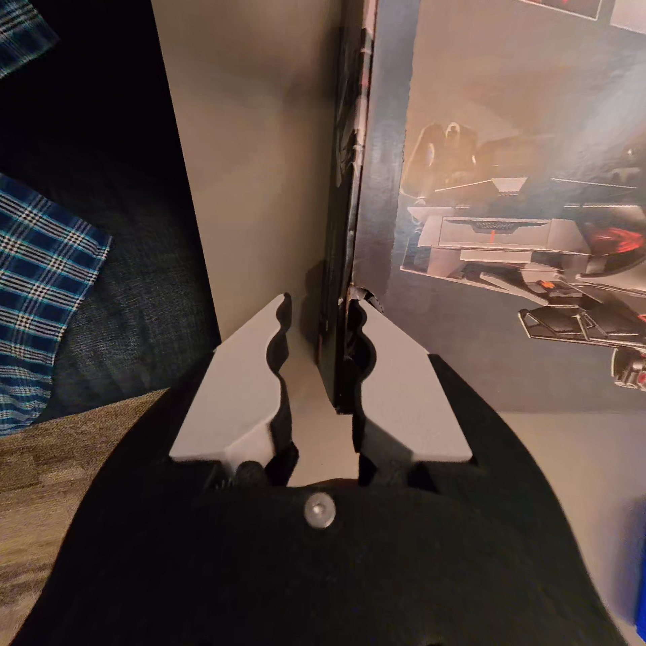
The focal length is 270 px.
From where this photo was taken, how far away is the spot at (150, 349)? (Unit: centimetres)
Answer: roughly 21 cm
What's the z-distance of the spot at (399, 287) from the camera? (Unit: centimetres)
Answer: roughly 13 cm
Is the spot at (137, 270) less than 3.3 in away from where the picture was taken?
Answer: no
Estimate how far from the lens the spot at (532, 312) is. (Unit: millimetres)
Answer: roughly 145 mm
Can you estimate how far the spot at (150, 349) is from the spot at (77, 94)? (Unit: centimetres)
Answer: roughly 20 cm
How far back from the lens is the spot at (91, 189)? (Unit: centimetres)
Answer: roughly 19 cm
